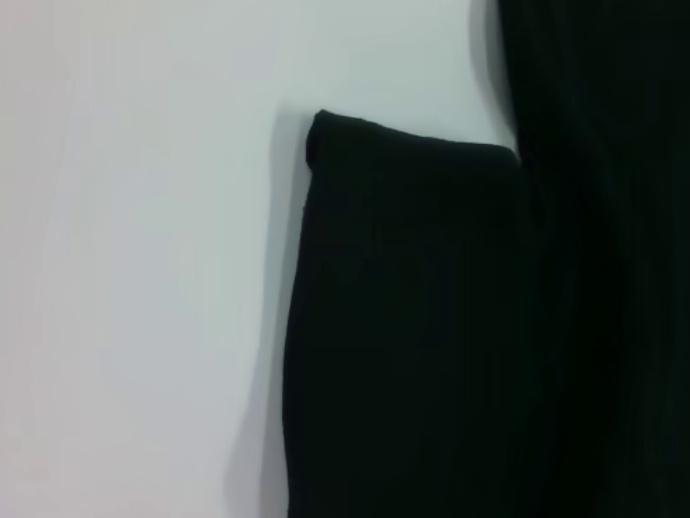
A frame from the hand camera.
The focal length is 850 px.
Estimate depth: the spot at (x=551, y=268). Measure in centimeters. About 29.3 centimeters from the camera.
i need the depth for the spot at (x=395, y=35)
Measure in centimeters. It's about 28.0 centimeters away.
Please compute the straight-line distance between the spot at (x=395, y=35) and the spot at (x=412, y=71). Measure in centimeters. Around 1.3 centimeters, point to point.
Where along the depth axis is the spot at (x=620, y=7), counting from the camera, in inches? It's about 13.2 inches away.
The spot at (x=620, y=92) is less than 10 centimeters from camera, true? No.
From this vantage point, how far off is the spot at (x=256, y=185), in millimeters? 251 millimeters.
